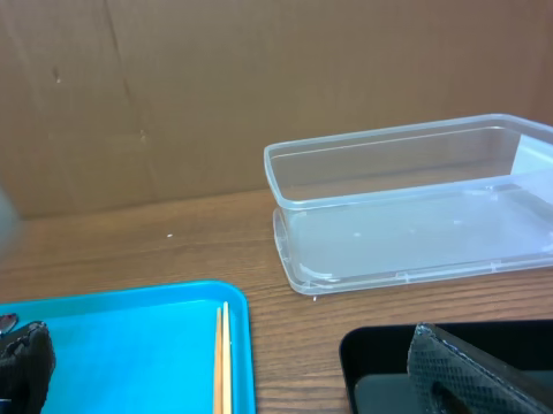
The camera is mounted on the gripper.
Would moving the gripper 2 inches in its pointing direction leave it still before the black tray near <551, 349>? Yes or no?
Yes
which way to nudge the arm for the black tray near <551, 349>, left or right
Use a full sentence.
To bring the tool in line with the black tray near <551, 349>, nudge it right.
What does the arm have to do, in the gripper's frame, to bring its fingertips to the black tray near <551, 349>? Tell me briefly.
Go 8.7 inches right, 4.9 inches down and 4.8 inches forward.
